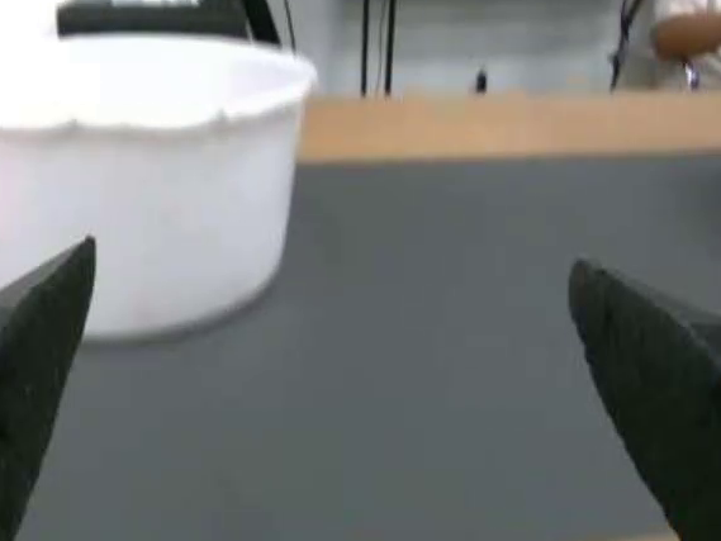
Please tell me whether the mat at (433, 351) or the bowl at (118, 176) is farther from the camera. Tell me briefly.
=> The mat, by depth.
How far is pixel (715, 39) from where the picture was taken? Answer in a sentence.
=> It's about 189.7 cm away.
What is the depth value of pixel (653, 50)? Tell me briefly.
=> Somewhere near 211.0 cm.
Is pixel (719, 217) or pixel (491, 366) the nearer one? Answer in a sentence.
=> Pixel (491, 366) is nearer the lens.
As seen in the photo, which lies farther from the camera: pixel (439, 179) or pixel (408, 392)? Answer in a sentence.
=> Pixel (439, 179) lies farther out.
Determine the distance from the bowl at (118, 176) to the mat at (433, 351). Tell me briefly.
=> Roughly 17.8 cm.
